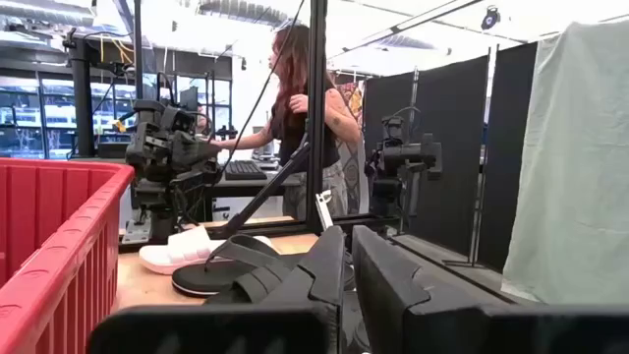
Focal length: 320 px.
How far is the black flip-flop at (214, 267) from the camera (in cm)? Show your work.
Real span ≈ 18.8 cm
Opposite edges: (172, 281), (275, 249)
Span in pixels = √((275 - 172)² + (281 - 249)²) = 108 px
Distance from the camera = focal length × real span / span in pixels = 320 × 18.8 / 108 = 55.7 cm
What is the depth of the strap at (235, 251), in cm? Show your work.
Real span ≈ 11.7 cm
Opposite edges: (210, 253), (272, 249)
Span in pixels = √((272 - 210)² + (253 - 249)²) = 62 px
Distance from the camera = focal length × real span / span in pixels = 320 × 11.7 / 62 = 60.4 cm
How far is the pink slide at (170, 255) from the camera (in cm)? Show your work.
Real span ≈ 13.8 cm
Opposite edges: (143, 265), (212, 240)
Span in pixels = √((212 - 143)² + (265 - 240)²) = 73 px
Distance from the camera = focal length × real span / span in pixels = 320 × 13.8 / 73 = 60.5 cm
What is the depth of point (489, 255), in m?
2.796
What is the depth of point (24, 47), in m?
4.303
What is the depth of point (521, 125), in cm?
244.3
